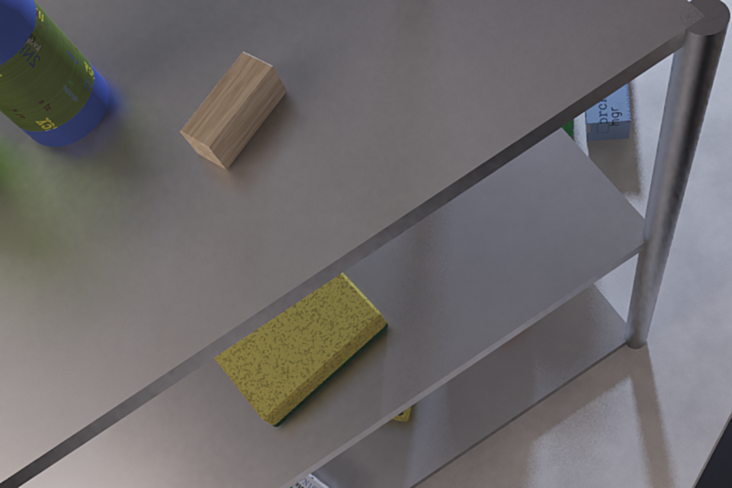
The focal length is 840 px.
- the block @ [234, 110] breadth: 3 cm
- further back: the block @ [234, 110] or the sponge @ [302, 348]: The sponge
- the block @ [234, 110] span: 5 cm
